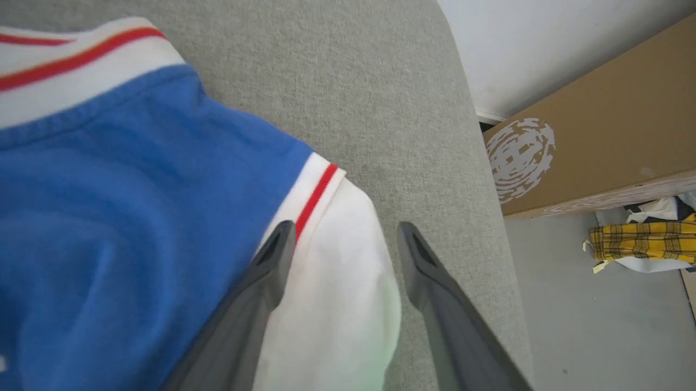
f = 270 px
The camera depth at the brown cardboard box seen at column 597, row 135 is 51.0 centimeters.
Comparing how far the point at column 195, row 154 and the point at column 242, row 330 are from the camera, the farther is the point at column 195, row 154.
Of the point at column 253, row 347 and the point at column 187, row 138, nearest the camera position is the point at column 253, row 347.
In the real scene, the brown cardboard box seen at column 597, row 135 and the point at column 329, row 237 are separated by 65.1 centimeters, point to point.
Seen from the camera, the point at column 97, row 292 lies at a depth of 7.8 centimeters.
Straight-line distance, the point at column 195, row 154 to the point at column 130, row 191: 2.6 centimeters.
